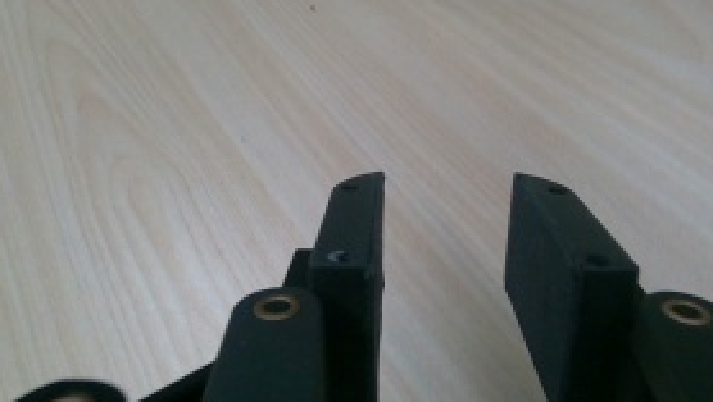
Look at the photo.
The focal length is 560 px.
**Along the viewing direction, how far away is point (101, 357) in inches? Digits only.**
6.6

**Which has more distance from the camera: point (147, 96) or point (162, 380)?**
point (147, 96)

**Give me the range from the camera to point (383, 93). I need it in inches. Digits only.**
7.4

